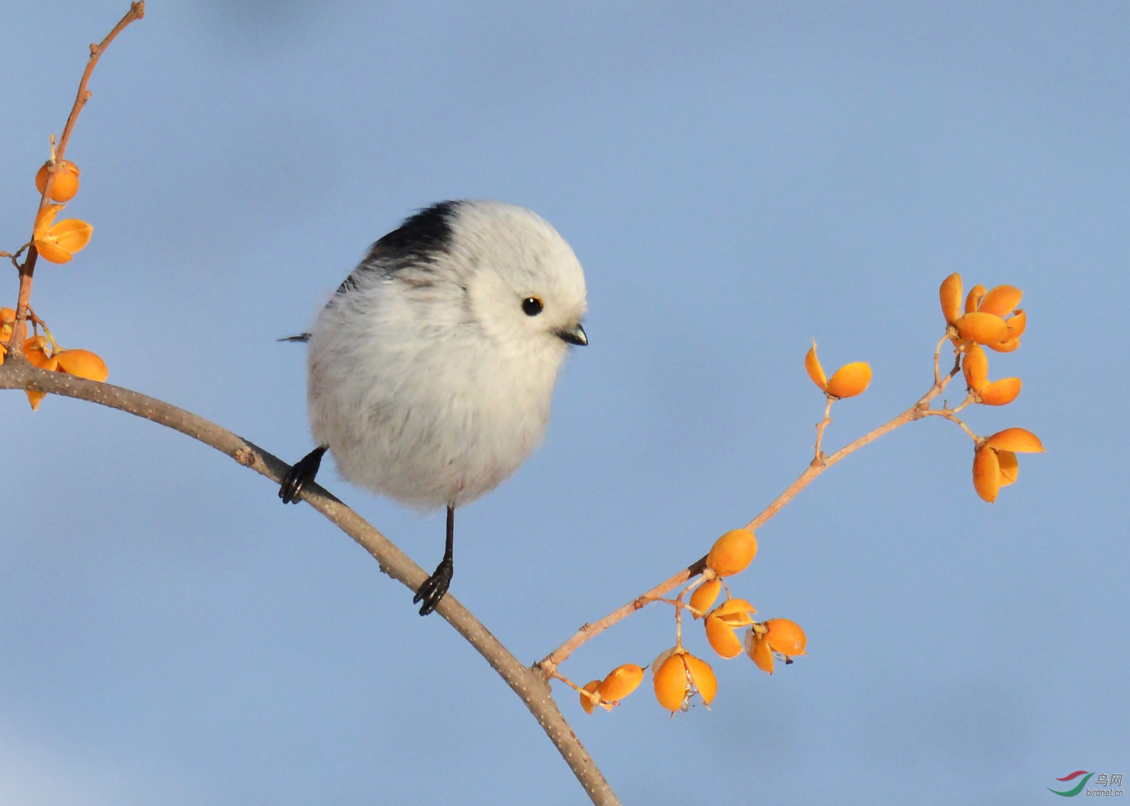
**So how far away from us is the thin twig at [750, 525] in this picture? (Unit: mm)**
Roughly 277 millimetres.

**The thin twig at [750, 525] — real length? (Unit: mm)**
Roughly 98 millimetres.

